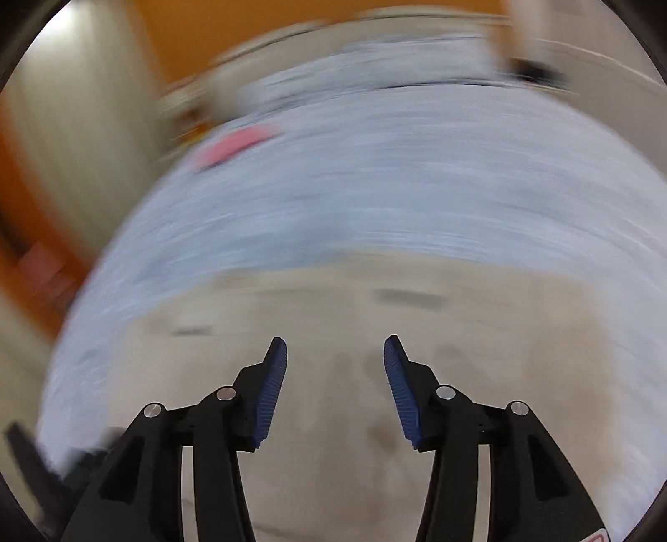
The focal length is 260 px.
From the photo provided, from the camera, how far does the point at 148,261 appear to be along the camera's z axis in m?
0.398

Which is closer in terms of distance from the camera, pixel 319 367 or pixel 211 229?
pixel 319 367

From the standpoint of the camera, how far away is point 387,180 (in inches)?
13.89

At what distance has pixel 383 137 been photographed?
1.559ft

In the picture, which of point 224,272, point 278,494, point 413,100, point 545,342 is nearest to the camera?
point 278,494

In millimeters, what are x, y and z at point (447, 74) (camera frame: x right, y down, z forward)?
(485, -847, 788)

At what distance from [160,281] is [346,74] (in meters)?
1.085

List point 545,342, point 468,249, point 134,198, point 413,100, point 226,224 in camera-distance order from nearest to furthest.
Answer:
1. point 545,342
2. point 468,249
3. point 226,224
4. point 413,100
5. point 134,198

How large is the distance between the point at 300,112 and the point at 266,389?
1026 millimetres

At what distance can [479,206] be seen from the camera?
0.270 m

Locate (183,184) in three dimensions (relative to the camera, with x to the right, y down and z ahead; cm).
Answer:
(-44.8, -26.2, 65.1)

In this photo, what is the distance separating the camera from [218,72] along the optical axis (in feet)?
3.656

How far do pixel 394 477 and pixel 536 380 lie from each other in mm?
124

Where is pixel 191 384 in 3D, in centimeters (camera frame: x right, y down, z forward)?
(-14.1, 11.0, 20.9)

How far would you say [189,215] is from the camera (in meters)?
0.471

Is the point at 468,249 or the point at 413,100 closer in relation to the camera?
the point at 468,249

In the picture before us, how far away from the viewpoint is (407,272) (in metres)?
0.234

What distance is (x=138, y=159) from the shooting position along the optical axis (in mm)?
1256

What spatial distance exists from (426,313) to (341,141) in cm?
44.6

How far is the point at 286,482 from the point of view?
133mm

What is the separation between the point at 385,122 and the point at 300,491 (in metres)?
0.680

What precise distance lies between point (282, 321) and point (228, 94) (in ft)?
5.136

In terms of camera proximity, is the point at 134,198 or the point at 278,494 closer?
the point at 278,494
